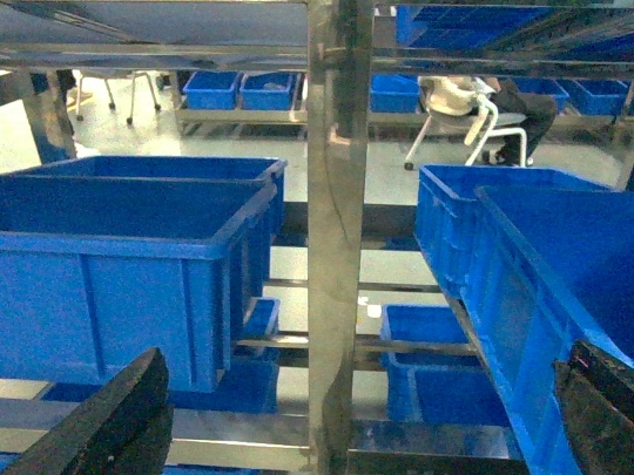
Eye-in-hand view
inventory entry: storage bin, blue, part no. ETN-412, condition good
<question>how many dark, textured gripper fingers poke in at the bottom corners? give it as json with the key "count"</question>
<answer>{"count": 2}</answer>
<question>What is the depth value of the shiny upright post near (331, 258)? Answer in m. A rough figure will do. Digits only.</question>
<answer>0.41</answer>
<question>What distance separates the point at (164, 453) from the camera? Answer in m. A rough figure will do. Digits only.</question>
<answer>0.10</answer>
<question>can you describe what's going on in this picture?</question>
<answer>blue bins of different sizes are sitting around a metal rack, with a shiny upright post running down the middle. some pale chair-like things show up in the background behind the rack. two dark gripper fingers reach in from the lower corners.</answer>
<question>The point at (312, 25) is less than 0.1m from camera, true? Reply YES or NO.</question>
<answer>NO</answer>
<question>Which one's nearer, the point at (365, 59) or the point at (426, 242)?</question>
<answer>point at (365, 59)</answer>
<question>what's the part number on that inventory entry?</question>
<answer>the part number is ETN-412.</answer>
